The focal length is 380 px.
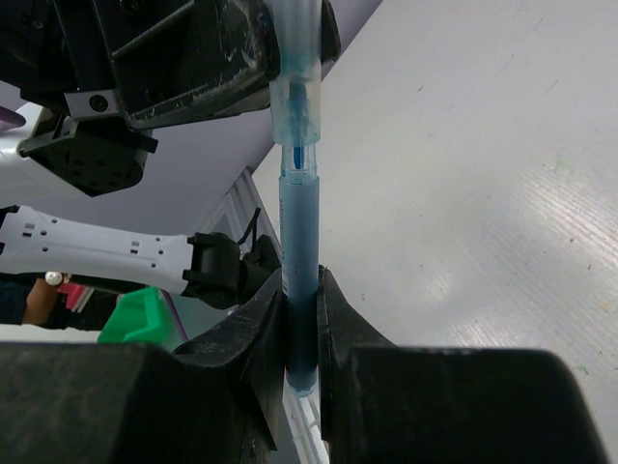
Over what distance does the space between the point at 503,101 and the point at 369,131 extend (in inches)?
7.47

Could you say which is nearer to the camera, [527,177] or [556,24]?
[527,177]

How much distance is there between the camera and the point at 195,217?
0.816 meters

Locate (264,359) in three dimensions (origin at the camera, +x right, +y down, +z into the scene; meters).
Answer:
(-0.011, 0.027, 0.081)

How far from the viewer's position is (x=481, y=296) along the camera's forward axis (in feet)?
1.171

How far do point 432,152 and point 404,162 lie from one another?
0.039 meters

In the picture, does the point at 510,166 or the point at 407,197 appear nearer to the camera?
the point at 510,166

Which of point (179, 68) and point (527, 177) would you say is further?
point (527, 177)

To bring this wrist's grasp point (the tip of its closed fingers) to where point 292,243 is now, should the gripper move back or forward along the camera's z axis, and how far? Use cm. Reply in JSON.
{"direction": "back", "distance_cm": 4.2}

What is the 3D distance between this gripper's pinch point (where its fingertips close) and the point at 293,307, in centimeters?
3.3

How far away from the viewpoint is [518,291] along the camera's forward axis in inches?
13.19

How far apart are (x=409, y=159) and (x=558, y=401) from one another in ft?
1.527

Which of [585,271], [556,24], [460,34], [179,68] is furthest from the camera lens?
[460,34]

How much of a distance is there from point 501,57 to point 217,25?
43.1 cm

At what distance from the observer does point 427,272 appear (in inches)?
16.04

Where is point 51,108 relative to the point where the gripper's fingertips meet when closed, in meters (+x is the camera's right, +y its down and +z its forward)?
(-0.152, -0.091, 0.074)

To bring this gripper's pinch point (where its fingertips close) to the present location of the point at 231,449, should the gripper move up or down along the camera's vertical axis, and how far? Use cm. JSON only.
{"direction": "down", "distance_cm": 1.9}

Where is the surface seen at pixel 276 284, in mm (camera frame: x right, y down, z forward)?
(-13, 18, 124)

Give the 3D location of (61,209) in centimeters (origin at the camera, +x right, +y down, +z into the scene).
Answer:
(-47.4, -3.9, 69.6)

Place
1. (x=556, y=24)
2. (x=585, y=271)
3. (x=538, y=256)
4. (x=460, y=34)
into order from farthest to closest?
(x=460, y=34), (x=556, y=24), (x=538, y=256), (x=585, y=271)

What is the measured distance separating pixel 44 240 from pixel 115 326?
510 mm

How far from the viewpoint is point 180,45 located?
0.387 feet

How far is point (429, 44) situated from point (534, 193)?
278 mm

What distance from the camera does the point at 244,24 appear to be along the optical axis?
82 mm

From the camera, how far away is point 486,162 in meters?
0.398

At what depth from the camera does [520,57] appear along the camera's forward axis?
407 mm

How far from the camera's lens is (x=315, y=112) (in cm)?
9.3
